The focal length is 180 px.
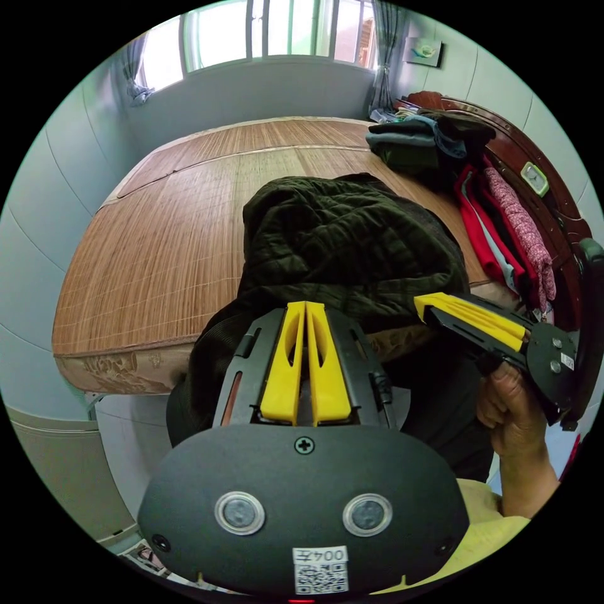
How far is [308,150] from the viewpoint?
56.9 centimetres

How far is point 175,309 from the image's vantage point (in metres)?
0.29

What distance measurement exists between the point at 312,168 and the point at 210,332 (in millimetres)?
598

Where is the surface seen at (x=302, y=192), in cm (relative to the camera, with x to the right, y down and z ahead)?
(-0.3, -24.4, 33.2)

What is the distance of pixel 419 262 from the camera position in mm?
249

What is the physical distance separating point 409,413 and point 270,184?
634mm

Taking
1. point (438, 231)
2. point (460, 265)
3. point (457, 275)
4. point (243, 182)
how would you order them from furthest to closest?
1. point (243, 182)
2. point (438, 231)
3. point (460, 265)
4. point (457, 275)

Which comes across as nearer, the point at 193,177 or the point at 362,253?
the point at 362,253

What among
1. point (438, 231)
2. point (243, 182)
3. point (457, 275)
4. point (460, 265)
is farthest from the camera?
point (243, 182)

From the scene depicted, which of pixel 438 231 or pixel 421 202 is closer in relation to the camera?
pixel 438 231

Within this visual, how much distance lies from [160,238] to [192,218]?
0.10m

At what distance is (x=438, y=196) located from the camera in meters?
0.52

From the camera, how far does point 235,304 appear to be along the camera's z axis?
0.806 feet

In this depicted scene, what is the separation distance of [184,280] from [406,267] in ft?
1.37

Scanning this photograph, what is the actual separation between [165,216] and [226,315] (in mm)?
450

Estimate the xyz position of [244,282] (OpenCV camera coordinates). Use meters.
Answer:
(-0.096, -0.040, 0.274)

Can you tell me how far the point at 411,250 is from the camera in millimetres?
254

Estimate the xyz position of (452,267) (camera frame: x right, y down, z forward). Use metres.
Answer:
(0.244, -0.065, 0.224)

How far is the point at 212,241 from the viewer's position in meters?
0.36

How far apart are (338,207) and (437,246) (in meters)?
0.22

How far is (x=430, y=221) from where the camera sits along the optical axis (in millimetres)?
366

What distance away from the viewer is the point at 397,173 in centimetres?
53.9
